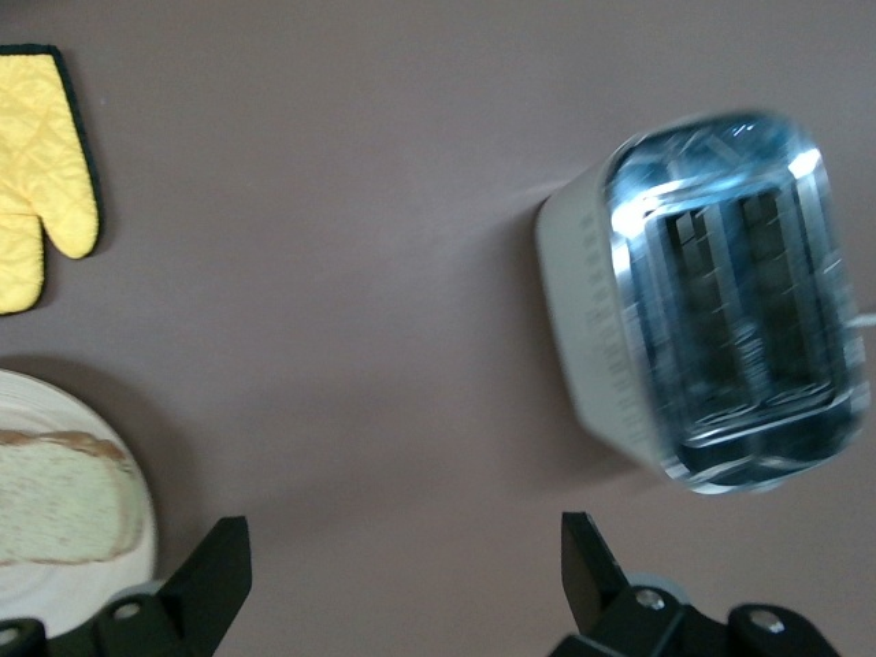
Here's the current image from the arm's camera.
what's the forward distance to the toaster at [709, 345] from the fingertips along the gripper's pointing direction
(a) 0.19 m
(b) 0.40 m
(a) 0.19 m
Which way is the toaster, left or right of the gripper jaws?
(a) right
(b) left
(a) right
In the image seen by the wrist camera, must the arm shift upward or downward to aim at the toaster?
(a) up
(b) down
(a) up
